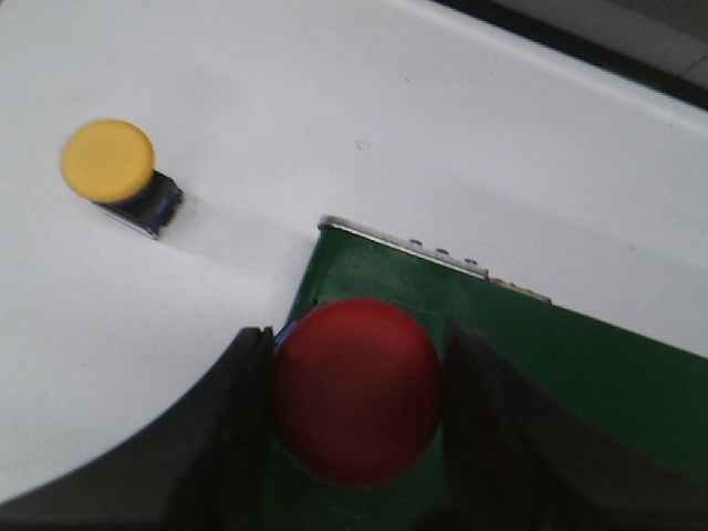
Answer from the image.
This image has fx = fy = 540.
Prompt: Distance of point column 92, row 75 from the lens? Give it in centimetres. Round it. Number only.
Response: 32

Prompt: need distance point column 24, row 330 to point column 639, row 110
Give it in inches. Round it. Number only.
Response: 16

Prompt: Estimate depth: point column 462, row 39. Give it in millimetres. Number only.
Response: 364

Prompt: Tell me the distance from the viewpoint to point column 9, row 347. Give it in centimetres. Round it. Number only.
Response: 28

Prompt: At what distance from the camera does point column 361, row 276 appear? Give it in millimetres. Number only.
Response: 243

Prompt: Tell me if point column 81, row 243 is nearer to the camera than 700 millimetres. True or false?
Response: true

